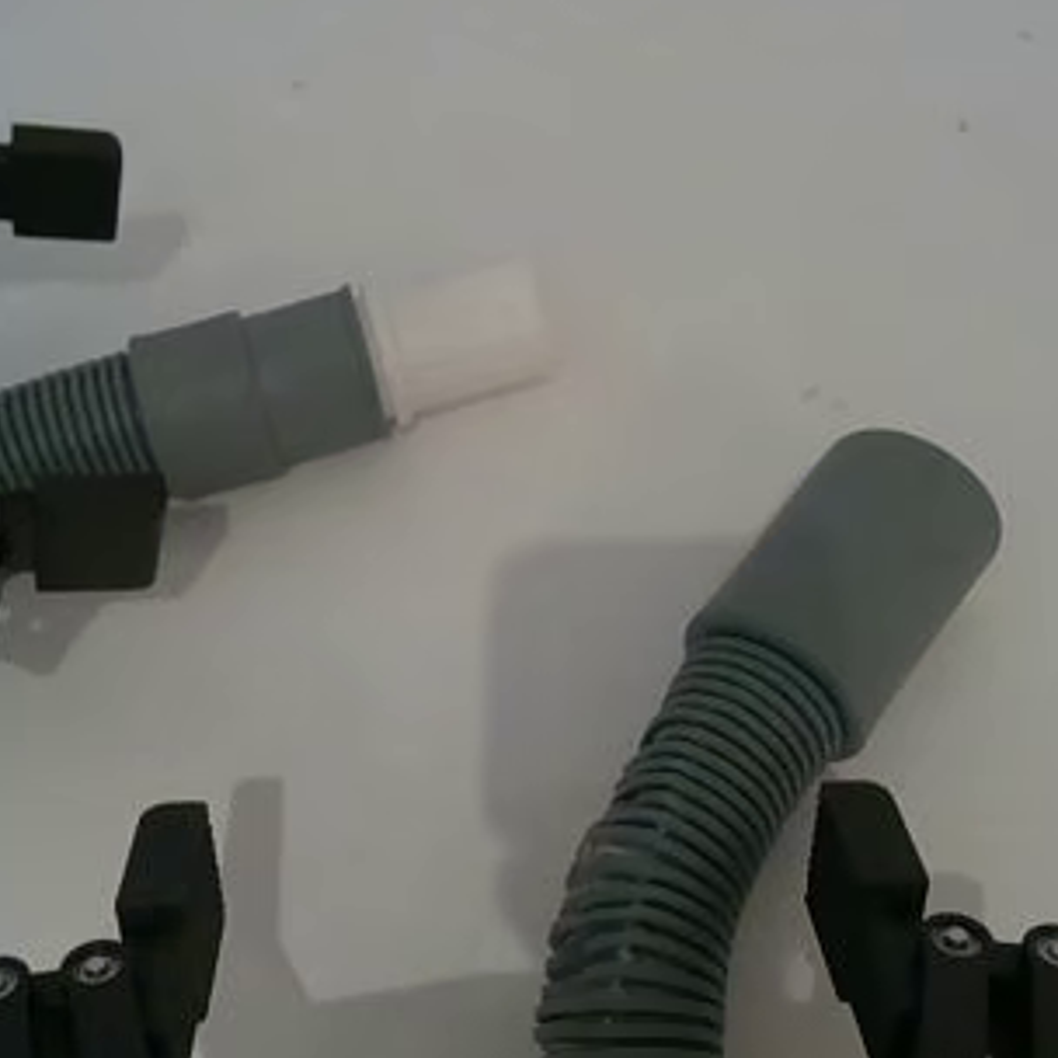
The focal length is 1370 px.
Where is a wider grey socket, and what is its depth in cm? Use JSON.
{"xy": [864, 558], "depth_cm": 16.7}
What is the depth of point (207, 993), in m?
0.159
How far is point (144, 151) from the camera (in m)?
0.257
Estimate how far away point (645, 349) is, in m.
0.215
